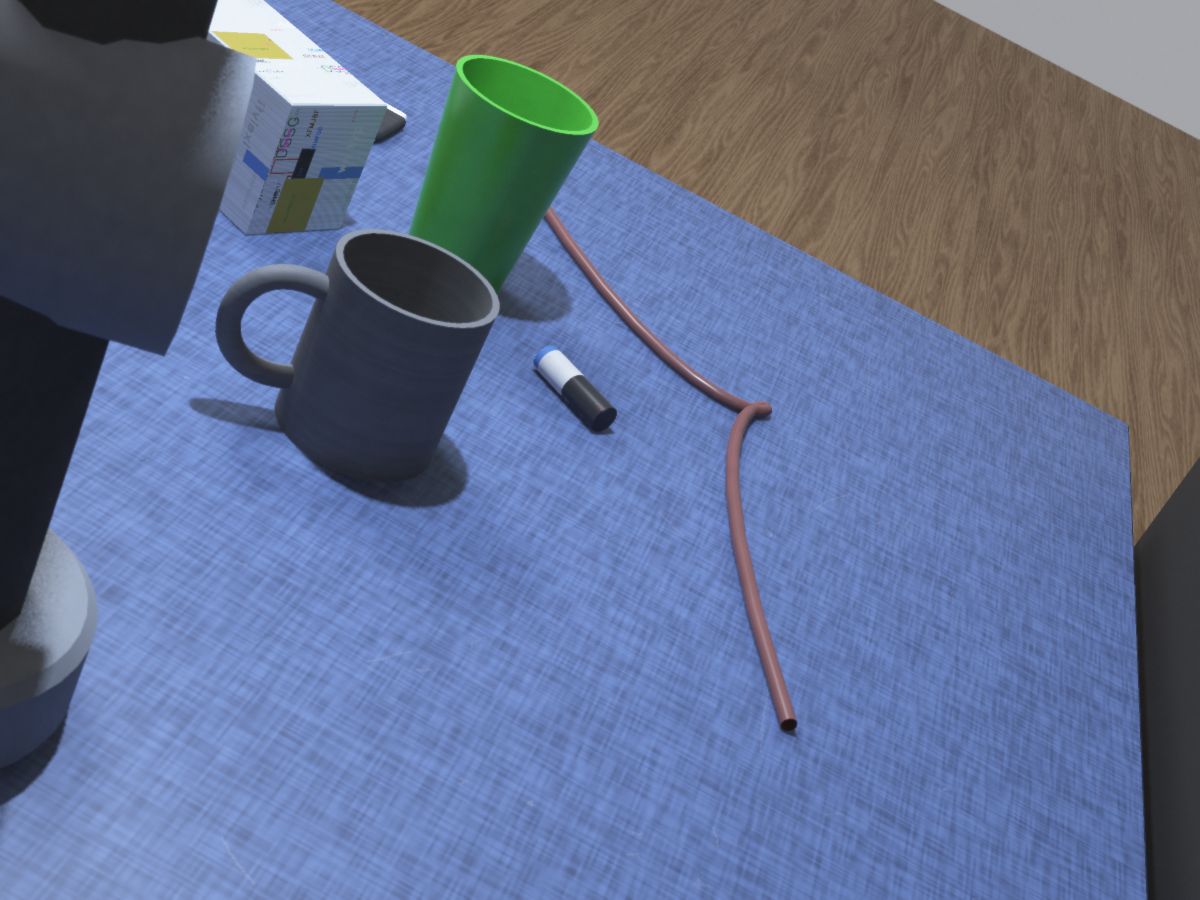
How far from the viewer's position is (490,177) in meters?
0.809

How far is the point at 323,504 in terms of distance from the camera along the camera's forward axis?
66.9 centimetres

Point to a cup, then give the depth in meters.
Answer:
(498, 162), 0.804 meters

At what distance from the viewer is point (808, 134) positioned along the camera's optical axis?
11.399ft

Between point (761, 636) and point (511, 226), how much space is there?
0.804ft

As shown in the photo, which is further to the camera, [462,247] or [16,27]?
[462,247]

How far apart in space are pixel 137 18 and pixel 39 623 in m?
0.187

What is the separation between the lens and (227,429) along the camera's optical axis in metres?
0.683

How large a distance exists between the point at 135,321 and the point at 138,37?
68 mm

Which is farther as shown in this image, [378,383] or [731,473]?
[731,473]

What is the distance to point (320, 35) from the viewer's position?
1.070 metres

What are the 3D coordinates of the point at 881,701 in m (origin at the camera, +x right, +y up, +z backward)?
(0.118, -0.106, -0.721)

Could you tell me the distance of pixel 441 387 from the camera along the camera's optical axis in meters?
0.681

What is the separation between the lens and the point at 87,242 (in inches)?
15.77

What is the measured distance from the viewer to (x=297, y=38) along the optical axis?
851mm

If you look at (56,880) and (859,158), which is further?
(859,158)

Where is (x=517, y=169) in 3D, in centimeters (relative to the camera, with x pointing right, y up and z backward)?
(-3.9, 13.2, -80.7)

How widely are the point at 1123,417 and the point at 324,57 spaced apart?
7.586ft
